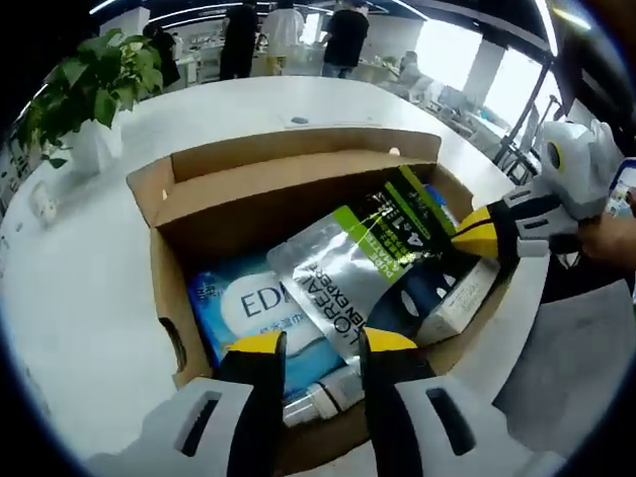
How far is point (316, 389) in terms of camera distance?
0.371ft

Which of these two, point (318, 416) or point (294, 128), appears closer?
point (318, 416)

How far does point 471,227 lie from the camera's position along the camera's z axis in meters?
0.160

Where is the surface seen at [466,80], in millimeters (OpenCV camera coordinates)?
(3121, -3355, 2733)

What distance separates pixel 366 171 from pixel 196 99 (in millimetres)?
664

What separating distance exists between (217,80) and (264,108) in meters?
2.587

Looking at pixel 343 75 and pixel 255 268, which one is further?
pixel 343 75

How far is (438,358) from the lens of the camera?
11.0 centimetres

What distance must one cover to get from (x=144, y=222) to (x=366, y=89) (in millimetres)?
1005

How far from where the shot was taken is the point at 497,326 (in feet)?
0.616

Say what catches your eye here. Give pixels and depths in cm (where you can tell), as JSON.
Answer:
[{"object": "blue soft pack", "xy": [246, 309], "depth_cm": 14.8}, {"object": "round white table", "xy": [84, 299]}, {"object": "white pot", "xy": [93, 147]}, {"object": "small white carton", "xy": [461, 297], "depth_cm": 13.9}, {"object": "open cardboard shoe box", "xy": [287, 162]}, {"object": "dark pack", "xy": [418, 289], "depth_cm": 15.4}]

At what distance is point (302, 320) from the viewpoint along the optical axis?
150mm

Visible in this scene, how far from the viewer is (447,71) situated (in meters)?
2.911

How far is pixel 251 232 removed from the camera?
0.160 meters

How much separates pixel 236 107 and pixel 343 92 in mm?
437

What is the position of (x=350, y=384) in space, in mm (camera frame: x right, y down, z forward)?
(21, 97, 117)

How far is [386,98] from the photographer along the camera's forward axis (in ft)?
2.454

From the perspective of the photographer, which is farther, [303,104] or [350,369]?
[303,104]
